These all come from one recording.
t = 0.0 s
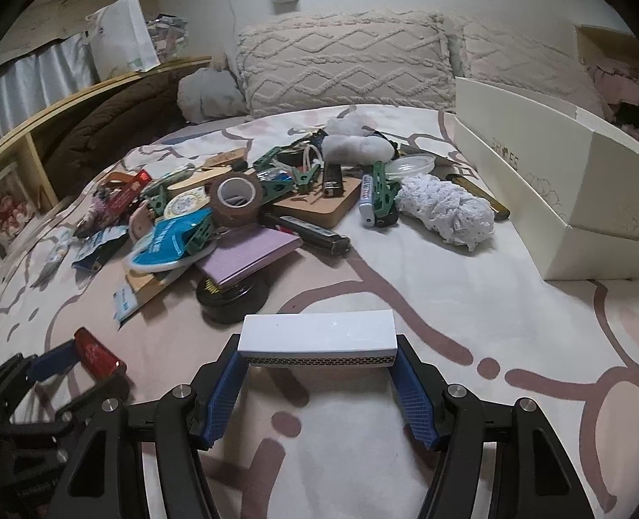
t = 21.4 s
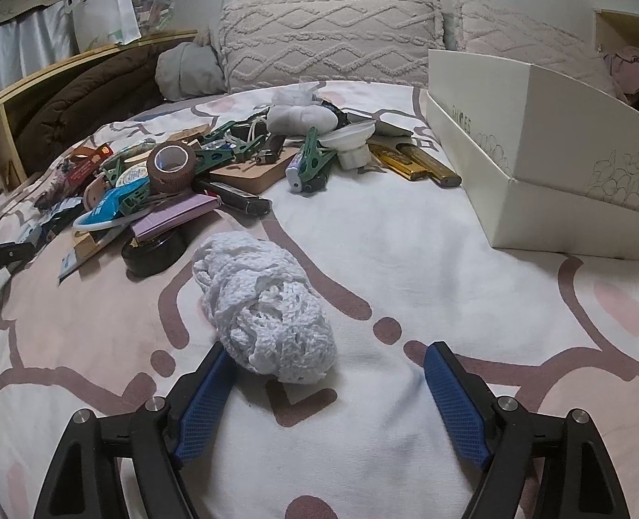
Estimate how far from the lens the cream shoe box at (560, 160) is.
Depth: 0.111 m.

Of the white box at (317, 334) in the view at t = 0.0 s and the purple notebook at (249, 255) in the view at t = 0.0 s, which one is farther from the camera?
The purple notebook, by depth.

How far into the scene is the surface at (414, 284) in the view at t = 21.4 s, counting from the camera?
The camera is 0.136 m from the surface at (414, 284) in the view at t = 21.4 s.

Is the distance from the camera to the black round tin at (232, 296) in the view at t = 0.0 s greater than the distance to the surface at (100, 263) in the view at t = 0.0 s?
No.

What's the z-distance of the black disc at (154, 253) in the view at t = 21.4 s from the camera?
Estimated at 0.159 m.

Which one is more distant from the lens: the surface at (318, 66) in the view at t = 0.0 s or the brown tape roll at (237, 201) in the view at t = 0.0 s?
The surface at (318, 66) in the view at t = 0.0 s is the farther one.

